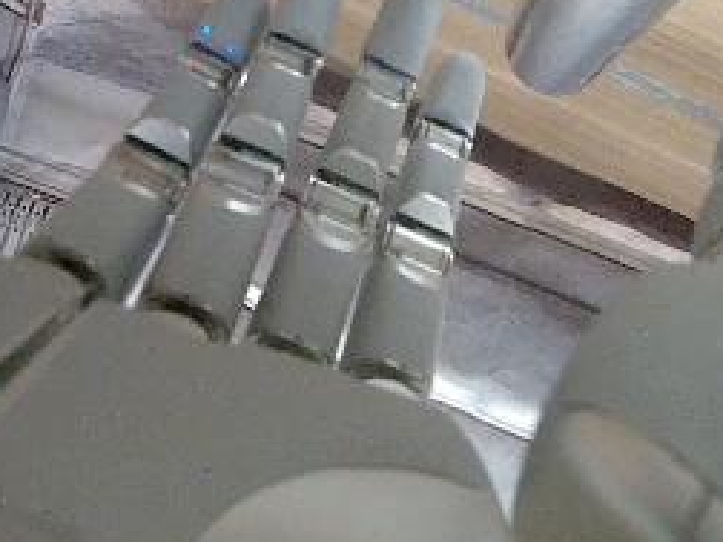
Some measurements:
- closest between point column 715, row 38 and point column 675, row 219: Point column 715, row 38
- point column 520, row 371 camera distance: 576 millimetres
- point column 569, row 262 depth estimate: 594 millimetres
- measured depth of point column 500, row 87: 440 millimetres
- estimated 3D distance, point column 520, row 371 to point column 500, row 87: 246 millimetres
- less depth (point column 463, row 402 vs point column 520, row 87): Point column 520, row 87
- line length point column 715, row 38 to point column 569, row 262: 356 millimetres
